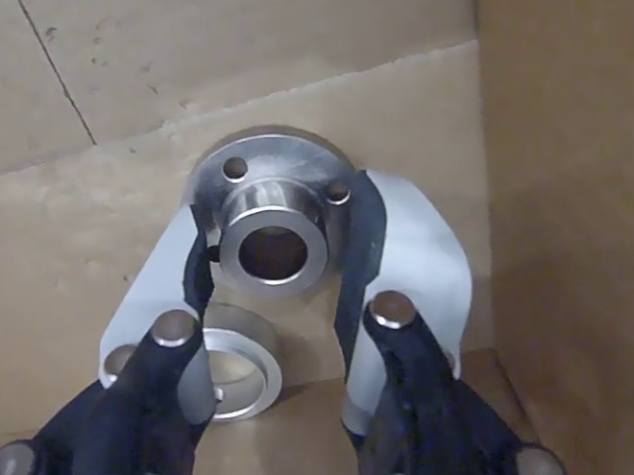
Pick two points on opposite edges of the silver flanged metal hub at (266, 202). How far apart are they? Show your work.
Physical span ≈ 4.9 cm
Endpoints: (256, 294), (276, 127)
Span in the image = √((276 − 256)² + (294 − 127)²) = 168 px
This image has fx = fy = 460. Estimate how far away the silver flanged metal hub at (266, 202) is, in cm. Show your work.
Distance from the camera = focal length × physical span ÷ span in the image = 460 × 4.9 ÷ 168 = 13.4 cm
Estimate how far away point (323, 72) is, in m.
0.122
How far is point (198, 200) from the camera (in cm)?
13.4
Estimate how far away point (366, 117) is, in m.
0.129
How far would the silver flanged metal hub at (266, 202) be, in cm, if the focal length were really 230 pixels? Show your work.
Distance from the camera = focal length × physical span ÷ span in the image = 230 × 4.9 ÷ 168 = 6.7 cm
